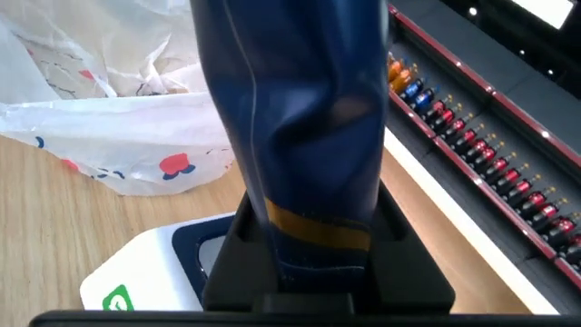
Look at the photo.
Is pixel column 29, row 123 or is the bag near column 119, row 118 the farther one from the camera?
It's the bag near column 119, row 118.

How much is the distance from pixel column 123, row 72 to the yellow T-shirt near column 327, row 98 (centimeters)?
No yellow T-shirt in view, so I can't say.

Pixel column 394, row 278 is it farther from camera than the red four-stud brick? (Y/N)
This image doesn't seem to have a red four-stud brick in it.

Point to the scanner.
column 155, row 272

